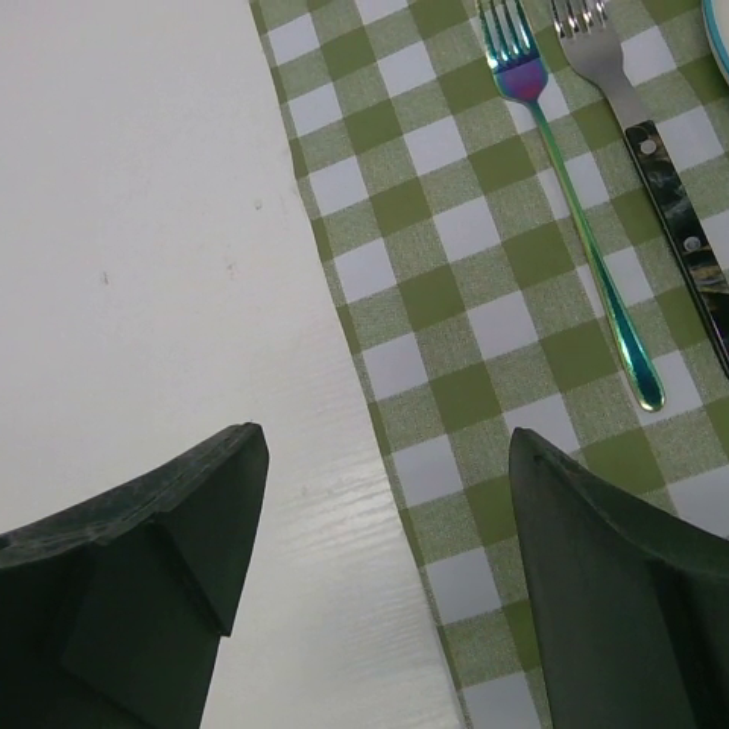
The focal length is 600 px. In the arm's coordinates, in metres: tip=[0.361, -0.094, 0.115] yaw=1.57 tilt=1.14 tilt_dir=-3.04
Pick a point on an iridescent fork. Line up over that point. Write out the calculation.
Iridescent fork: pixel (521, 81)
Where the gripper would land: (451, 467)
Gap right in the image ~ 0.036 m
Gap up in the image ~ 0.178 m
Image right, in the arm's axes = (cos(yaw), sin(yaw)) = (cos(1.57), sin(1.57)) = (0.001, 1.000)
Image up, in the arm's axes = (-sin(yaw), cos(yaw)) = (-1.000, 0.001)
Move = gap right * image right + gap up * image up = 0.036 * (0.001, 1.000) + 0.178 * (-1.000, 0.001) = (-0.178, 0.036) m
Goal = tip + move = (0.361, -0.094) + (-0.178, 0.036) = (0.183, -0.058) m
Length of the move = sqrt((-0.178)**2 + 0.036**2) = 0.182 m
Already lined up (within 0.02 m)? 0.182 >= 0.02, so no
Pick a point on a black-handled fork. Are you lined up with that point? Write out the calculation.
Black-handled fork: pixel (678, 228)
Where the gripper would land: (451, 467)
Gap right in the image ~ 0.095 m
Gap up in the image ~ 0.093 m
Image right, in the arm's axes = (cos(yaw), sin(yaw)) = (cos(1.57), sin(1.57)) = (0.001, 1.000)
Image up, in the arm's axes = (-sin(yaw), cos(yaw)) = (-1.000, 0.001)
Move = gap right * image right + gap up * image up = 0.095 * (0.001, 1.000) + 0.093 * (-1.000, 0.001) = (-0.093, 0.095) m
Goal = tip + move = (0.361, -0.094) + (-0.093, 0.095) = (0.268, 0.001) m
Length of the move = sqrt((-0.093)**2 + 0.095**2) = 0.133 m
Lined up (within 0.02 m)? 0.133 >= 0.02, so no
